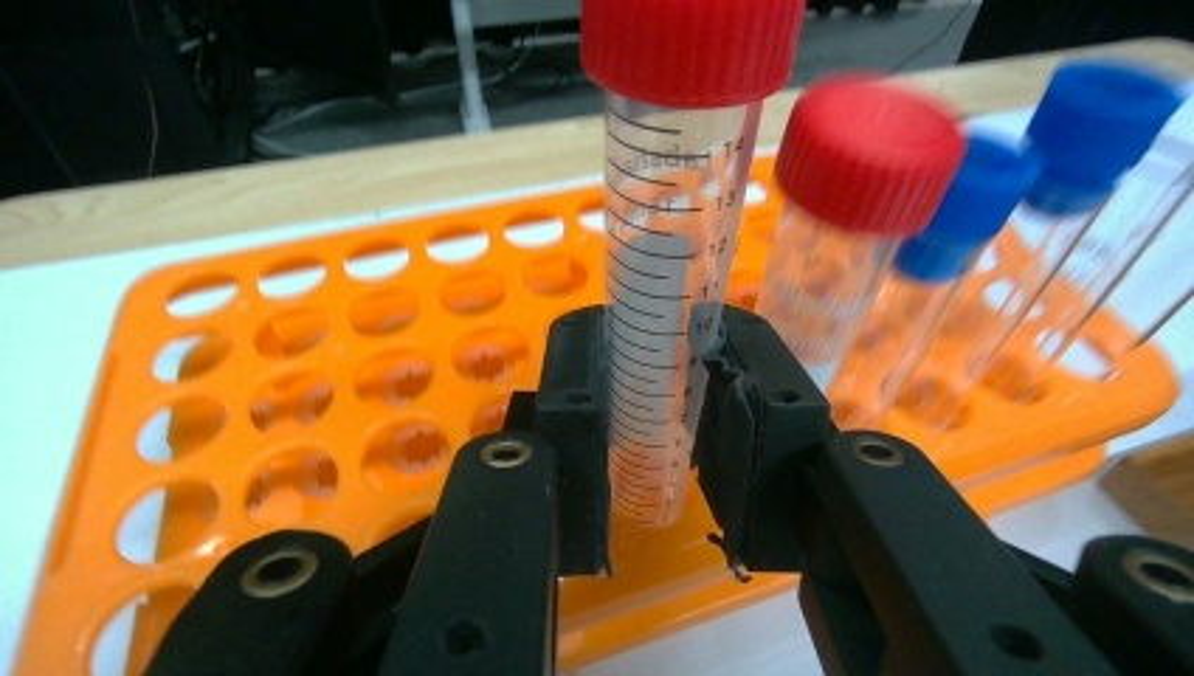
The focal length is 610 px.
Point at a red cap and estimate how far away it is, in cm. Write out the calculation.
Location: (871, 147)
Edges: (789, 127), (948, 184)
Size in pixels = √((948 − 789)² + (184 − 127)²) = 169 px
Actual size ≈ 1.9 cm
Depth = focal length × actual size / size in pixels = 610 × 1.9 / 169 = 6.9 cm
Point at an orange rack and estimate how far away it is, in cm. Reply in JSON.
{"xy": [316, 359], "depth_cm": 14.4}
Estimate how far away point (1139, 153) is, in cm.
8.8
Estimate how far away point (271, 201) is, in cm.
30.7
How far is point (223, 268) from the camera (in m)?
0.166
